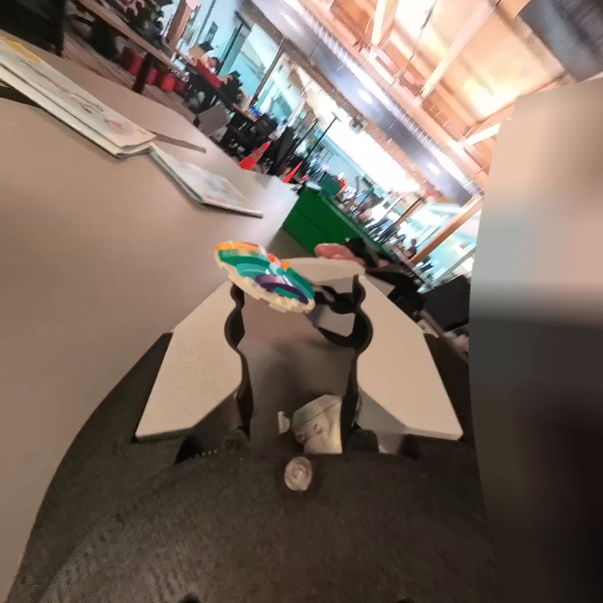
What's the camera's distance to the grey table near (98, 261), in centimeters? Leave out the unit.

17.7

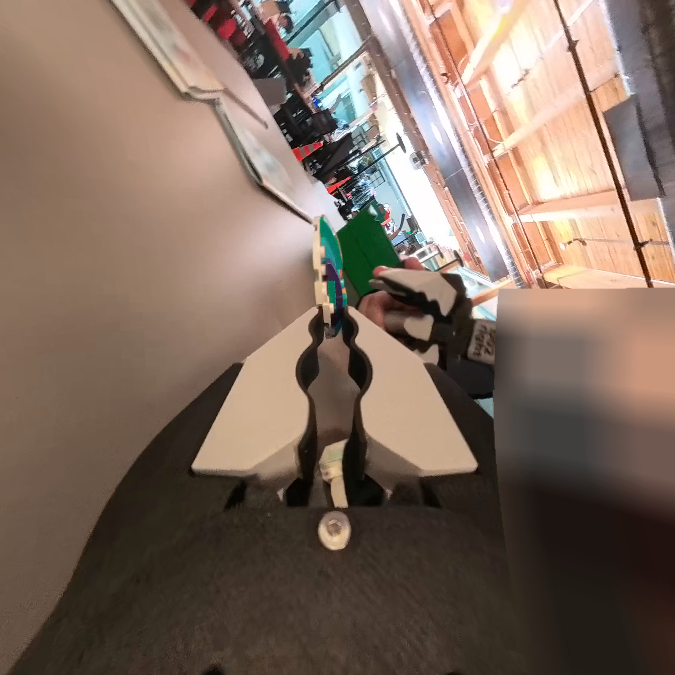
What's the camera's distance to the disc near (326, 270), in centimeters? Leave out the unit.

12.8

